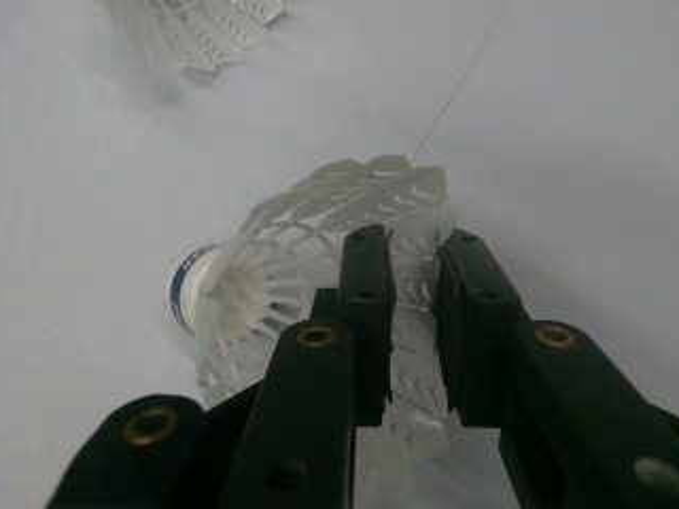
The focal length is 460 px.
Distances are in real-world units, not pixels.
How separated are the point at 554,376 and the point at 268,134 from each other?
0.127m

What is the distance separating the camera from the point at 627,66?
0.453ft

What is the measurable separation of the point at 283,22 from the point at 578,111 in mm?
112

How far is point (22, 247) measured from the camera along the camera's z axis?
6.60 inches

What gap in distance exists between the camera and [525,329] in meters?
0.071

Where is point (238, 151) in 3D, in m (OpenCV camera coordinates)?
(-0.034, -0.035, 0.160)

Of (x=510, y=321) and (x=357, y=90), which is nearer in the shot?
(x=510, y=321)

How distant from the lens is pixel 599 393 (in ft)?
0.184

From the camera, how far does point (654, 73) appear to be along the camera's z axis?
13.5cm

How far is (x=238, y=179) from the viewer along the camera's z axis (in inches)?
6.14

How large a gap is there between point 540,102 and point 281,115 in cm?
8.6

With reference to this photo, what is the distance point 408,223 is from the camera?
4.49 inches

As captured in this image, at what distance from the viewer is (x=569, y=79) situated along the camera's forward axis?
14.1cm

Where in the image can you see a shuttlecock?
[274,278]

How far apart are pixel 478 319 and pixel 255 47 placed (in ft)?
0.473

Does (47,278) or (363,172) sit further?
(47,278)

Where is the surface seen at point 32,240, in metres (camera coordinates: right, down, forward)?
(-0.106, -0.005, 0.168)

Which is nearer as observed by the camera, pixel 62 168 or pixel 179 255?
pixel 179 255
